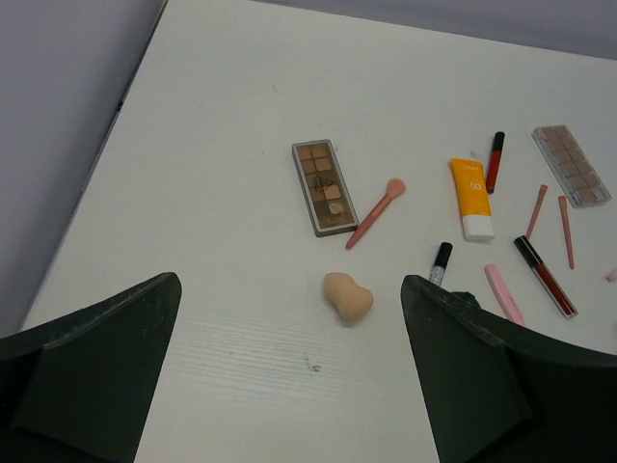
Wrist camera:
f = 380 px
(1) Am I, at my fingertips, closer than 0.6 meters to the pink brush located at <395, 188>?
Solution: Yes.
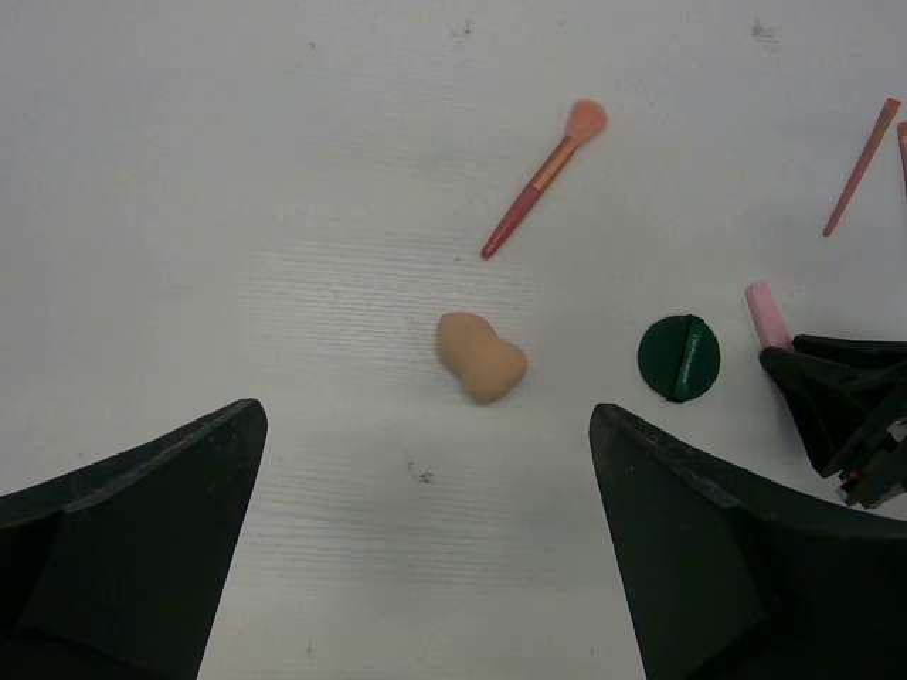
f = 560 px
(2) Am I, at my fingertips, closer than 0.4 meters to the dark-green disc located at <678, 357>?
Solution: Yes.
